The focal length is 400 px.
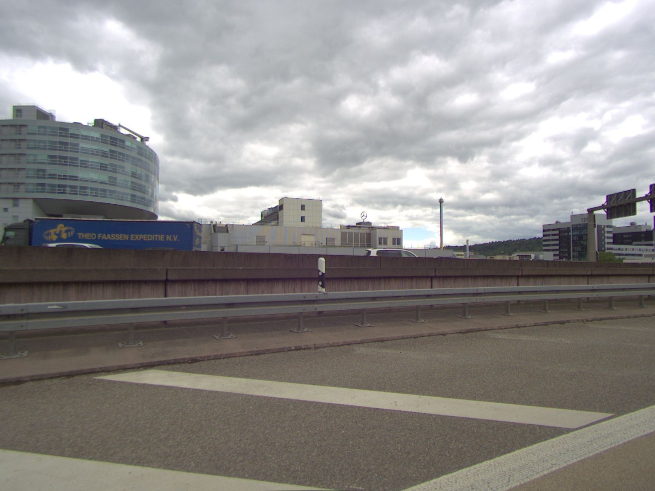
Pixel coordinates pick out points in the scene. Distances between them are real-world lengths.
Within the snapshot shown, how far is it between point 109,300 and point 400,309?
5913mm

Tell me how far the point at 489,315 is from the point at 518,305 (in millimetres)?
2204

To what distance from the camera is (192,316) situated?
558cm

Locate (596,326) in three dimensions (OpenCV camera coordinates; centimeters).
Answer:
(546, 159, 835)

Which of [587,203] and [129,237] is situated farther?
[587,203]

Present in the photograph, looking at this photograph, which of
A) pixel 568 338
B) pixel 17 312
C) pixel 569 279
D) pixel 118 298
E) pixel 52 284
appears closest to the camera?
pixel 17 312

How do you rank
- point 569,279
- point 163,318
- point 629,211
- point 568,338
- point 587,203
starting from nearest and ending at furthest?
point 163,318 → point 568,338 → point 569,279 → point 629,211 → point 587,203

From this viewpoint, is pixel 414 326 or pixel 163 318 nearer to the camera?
pixel 163 318

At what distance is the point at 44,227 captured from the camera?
33.4m

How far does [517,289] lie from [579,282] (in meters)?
4.38

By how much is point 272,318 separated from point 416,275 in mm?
3689

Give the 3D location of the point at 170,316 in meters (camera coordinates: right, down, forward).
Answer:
(-2.15, 0.94, 5.43)

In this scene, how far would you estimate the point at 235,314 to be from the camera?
5.98 m

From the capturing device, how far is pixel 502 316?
8848 mm

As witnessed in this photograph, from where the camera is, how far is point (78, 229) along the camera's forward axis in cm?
3348

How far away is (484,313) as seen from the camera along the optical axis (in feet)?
29.6

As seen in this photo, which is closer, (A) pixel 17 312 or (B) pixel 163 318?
(A) pixel 17 312

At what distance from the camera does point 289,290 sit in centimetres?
783

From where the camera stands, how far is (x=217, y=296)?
21.7ft

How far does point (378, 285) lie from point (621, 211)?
136 ft

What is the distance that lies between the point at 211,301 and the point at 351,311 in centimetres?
363

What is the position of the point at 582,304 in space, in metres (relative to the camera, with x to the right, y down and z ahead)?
(6.98, 1.55, 11.24)

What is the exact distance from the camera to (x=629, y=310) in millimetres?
10287
